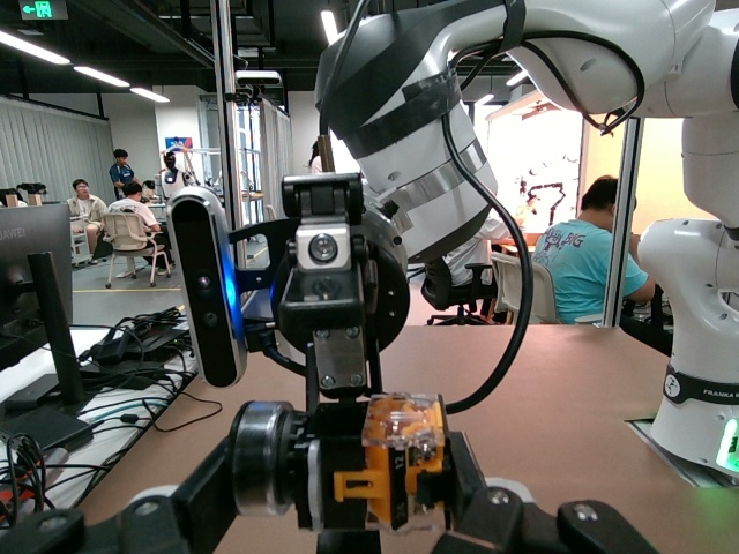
From the camera's viewpoint, the closer of the surface at (x=262, y=382) and the orange switch at (x=394, y=461) is the orange switch at (x=394, y=461).
Along the camera's viewing axis, the surface at (x=0, y=292) is 87.9 cm out.
The vector from the surface at (x=397, y=66) to the orange switch at (x=394, y=461) has a length of 25.3 cm.
The distance from the camera to the surface at (x=703, y=517) comes out to 62.6 cm.
Comparing the surface at (x=330, y=328) with the surface at (x=397, y=66), the object at greater depth is the surface at (x=397, y=66).
The real-world distance between the surface at (x=262, y=382) and the surface at (x=0, y=292) is approximately 55.7 cm.
